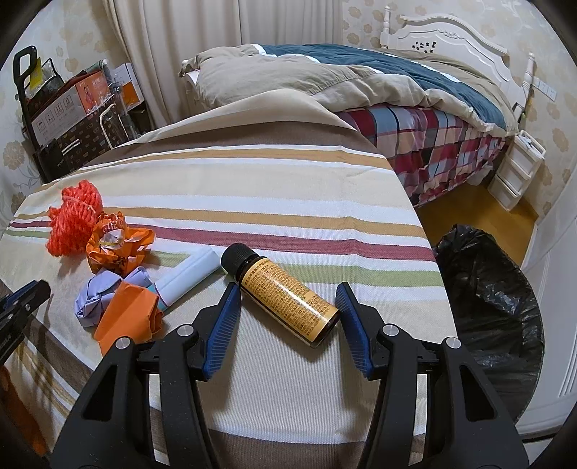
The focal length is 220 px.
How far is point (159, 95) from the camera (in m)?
1.268
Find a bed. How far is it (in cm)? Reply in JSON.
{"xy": [361, 79], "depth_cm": 31.1}
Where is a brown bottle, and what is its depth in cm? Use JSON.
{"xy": [285, 294], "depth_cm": 10.3}
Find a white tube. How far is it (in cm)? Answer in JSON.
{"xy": [191, 274], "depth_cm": 12.2}
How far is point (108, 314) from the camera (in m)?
0.093
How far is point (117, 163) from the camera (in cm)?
23.1
